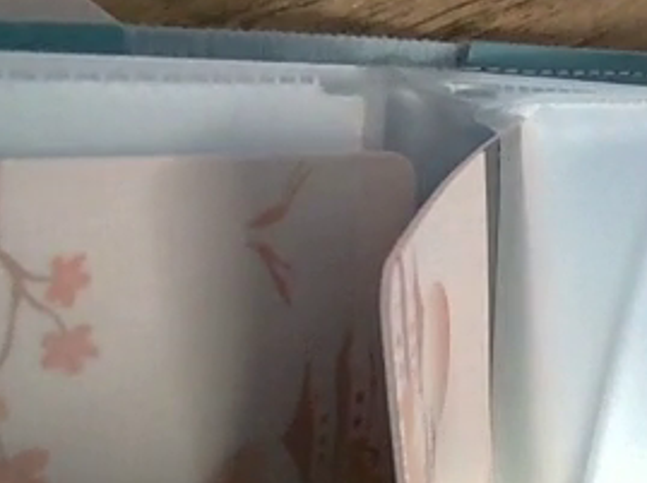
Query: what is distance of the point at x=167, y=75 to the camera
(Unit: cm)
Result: 8.5 cm
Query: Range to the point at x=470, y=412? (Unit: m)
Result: 0.108 m
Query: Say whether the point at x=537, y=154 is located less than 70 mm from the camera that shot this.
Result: no
